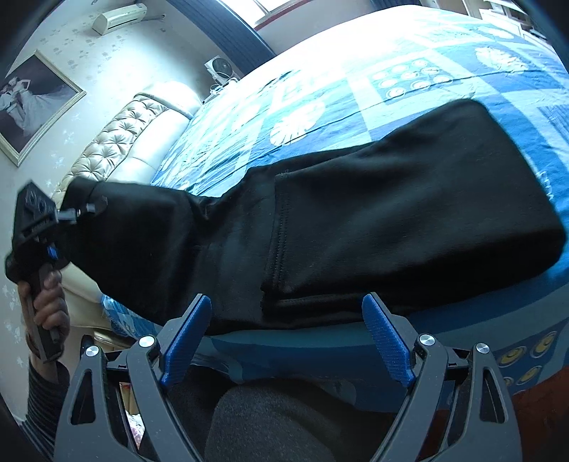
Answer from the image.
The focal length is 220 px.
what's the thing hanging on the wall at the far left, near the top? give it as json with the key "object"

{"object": "framed picture"}

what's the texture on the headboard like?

tufted, with buttons

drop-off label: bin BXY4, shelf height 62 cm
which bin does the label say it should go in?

the label says it should go in bin BXY4.

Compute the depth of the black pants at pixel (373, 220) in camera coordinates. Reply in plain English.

Its depth is about 14.4 centimeters.

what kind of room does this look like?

a bedroom

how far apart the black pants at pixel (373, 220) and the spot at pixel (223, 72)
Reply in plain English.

About 282.9 centimeters.

